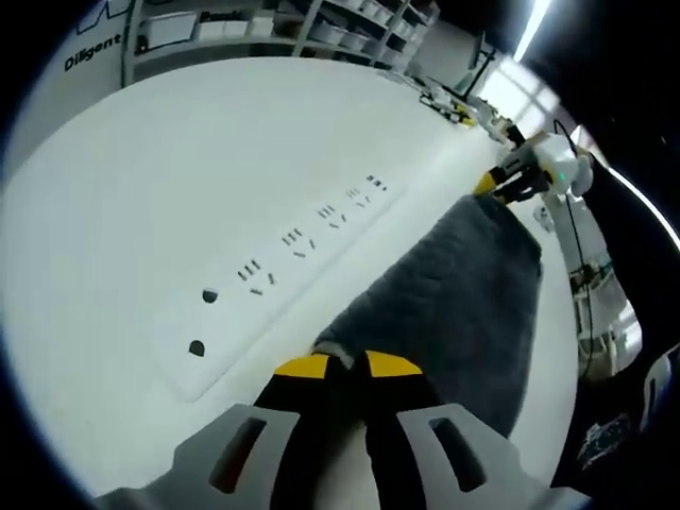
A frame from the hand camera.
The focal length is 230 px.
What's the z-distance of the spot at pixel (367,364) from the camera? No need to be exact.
9 centimeters.
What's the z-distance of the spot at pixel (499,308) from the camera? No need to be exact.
18 centimeters.
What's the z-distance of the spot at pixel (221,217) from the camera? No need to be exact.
15 centimeters.
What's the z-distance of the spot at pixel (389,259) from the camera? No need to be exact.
19 centimeters.
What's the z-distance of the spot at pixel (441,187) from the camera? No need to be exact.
31 centimeters.
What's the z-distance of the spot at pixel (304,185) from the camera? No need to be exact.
20 centimeters.
